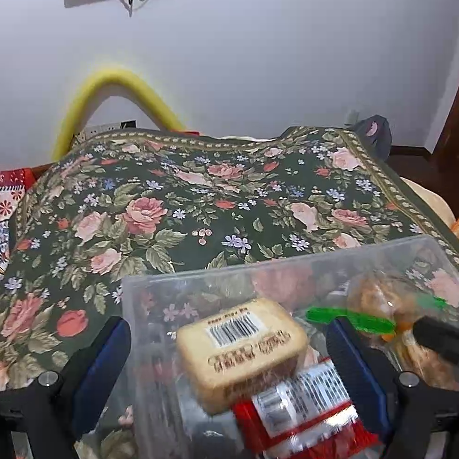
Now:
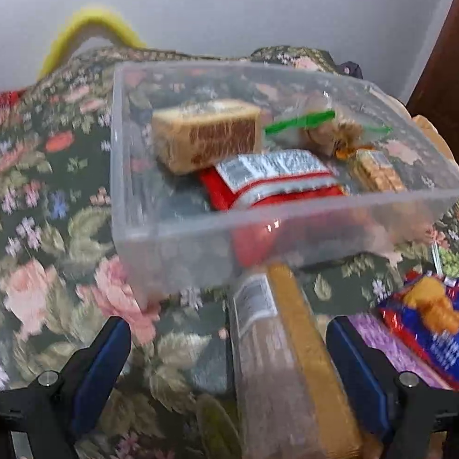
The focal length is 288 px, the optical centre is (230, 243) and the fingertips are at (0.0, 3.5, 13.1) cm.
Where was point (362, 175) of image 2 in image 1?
[404, 356]
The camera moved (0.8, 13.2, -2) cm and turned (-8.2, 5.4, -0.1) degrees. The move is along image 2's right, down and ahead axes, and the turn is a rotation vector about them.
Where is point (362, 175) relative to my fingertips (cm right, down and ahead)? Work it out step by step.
Match in image 1: (404, 356)
Lens distortion: too large to triangulate
Depth ≈ 24.0 cm
Right of the camera ≈ 12.2 cm
Down from the camera ≈ -6.2 cm
Offset = (right, down, depth) - fingertips = (12.2, -6.2, 24.0) - (0.0, 3.5, 13.1) = (12.2, -9.7, 10.9) cm
Between the fingers? no
